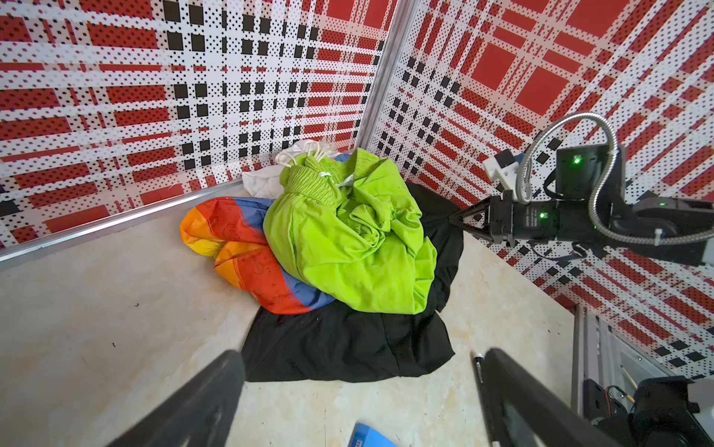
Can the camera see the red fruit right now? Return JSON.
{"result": false}
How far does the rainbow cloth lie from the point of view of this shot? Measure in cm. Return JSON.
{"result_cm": 36.6}
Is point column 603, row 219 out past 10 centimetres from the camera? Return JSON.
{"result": true}
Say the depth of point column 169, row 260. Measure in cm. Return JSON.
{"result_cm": 37.9}
